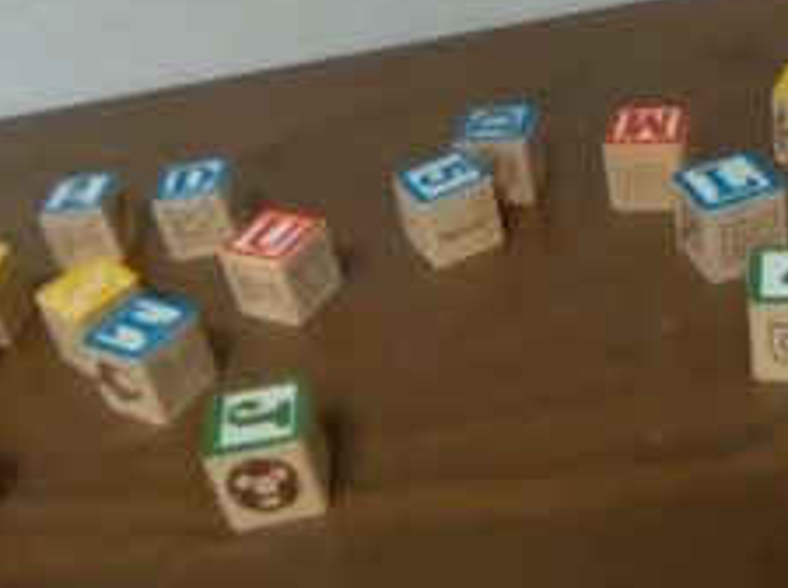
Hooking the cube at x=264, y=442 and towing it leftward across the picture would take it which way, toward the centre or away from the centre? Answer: away from the centre
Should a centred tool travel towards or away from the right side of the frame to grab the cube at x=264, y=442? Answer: away from
